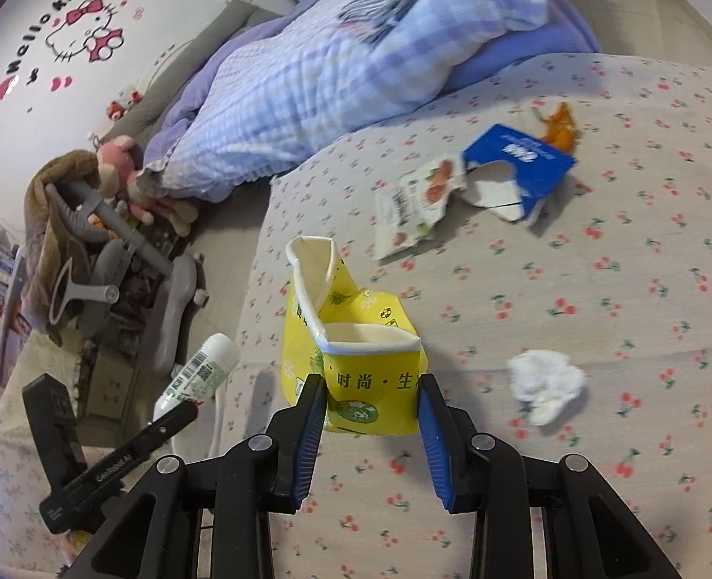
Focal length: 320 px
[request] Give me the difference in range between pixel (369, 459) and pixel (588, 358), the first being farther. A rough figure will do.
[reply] 6 cm
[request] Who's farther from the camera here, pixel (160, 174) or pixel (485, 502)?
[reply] Pixel (160, 174)
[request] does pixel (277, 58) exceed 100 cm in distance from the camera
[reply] No
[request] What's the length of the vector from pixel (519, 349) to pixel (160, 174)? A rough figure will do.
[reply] 154 cm
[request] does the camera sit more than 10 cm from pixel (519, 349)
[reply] Yes
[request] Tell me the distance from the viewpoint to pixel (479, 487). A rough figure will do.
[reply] 6 cm
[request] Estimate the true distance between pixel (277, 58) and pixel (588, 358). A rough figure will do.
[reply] 72 cm
